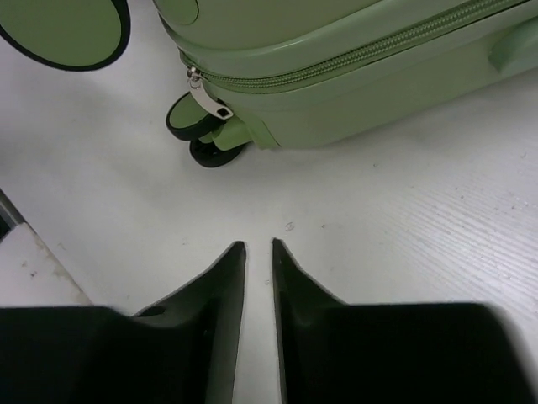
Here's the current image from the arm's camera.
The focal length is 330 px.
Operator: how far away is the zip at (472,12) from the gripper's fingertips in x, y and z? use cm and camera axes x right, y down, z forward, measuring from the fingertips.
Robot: (10.4, -11.3, 1.2)
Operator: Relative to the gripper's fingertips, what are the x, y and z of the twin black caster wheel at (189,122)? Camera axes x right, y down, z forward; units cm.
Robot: (-5.8, -8.3, 11.0)
